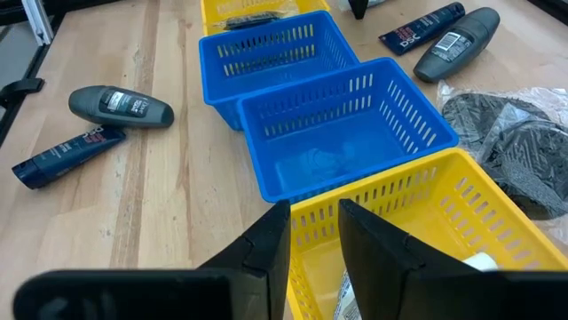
Once the photo is flipped top to bottom, which side of the frame holds the navy Dollar Shave Club tube near (40, 170), right or left?
left

If someone blew on the navy Dollar Shave Club tube near (40, 170) from the side facing the middle of the photo, which way would it drift in the image, left or right?
left

